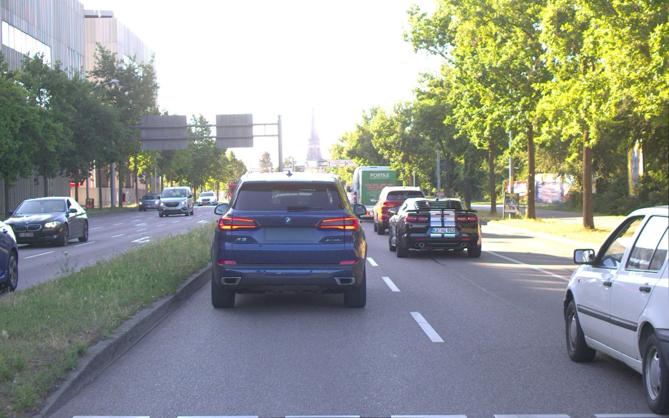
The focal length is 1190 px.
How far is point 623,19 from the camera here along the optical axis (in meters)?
25.3

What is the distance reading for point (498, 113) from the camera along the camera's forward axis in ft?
159

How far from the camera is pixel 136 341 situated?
452 inches

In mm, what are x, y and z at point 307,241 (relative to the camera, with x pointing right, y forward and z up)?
(-294, 13933, -422)

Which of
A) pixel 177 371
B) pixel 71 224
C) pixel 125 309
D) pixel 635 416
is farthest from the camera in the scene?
pixel 71 224

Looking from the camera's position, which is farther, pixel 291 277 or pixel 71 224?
pixel 71 224

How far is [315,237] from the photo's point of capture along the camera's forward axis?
45.7 feet

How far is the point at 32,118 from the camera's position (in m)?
59.2

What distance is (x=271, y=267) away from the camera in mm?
13951

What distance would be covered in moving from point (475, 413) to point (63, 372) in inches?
123

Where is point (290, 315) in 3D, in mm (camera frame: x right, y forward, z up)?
(-509, 14664, -1346)

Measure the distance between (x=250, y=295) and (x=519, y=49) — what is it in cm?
2427

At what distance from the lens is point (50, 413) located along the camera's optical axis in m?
7.96

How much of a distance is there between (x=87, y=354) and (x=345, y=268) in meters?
4.90

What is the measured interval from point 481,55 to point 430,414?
38333 mm

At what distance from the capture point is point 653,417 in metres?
8.14

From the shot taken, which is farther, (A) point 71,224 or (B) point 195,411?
(A) point 71,224

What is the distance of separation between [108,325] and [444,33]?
3854 cm

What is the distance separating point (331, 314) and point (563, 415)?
6742mm

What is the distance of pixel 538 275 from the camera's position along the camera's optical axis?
21.1 meters

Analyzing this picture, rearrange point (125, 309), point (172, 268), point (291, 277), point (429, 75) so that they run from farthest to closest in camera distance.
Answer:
point (429, 75), point (172, 268), point (291, 277), point (125, 309)

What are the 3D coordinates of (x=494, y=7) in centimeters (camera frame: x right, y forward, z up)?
(498, 3658, 601)
